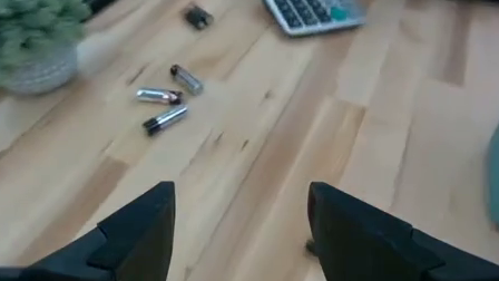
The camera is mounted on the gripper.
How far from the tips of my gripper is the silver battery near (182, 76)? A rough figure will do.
~32 cm
